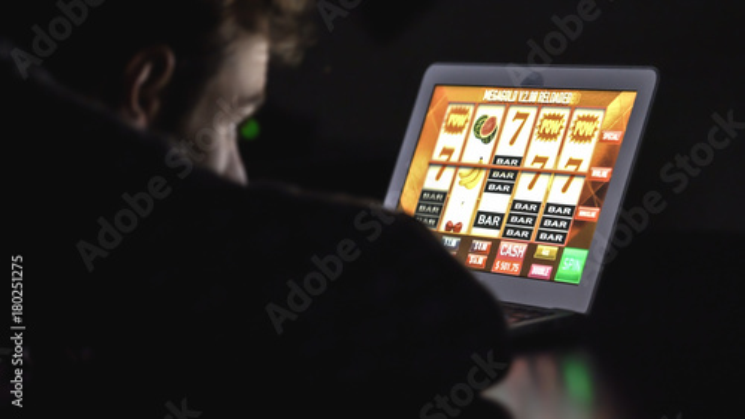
Input: What's the depth of the laptop in this frame?
Output: It's roughly 1.26 meters from the lens.
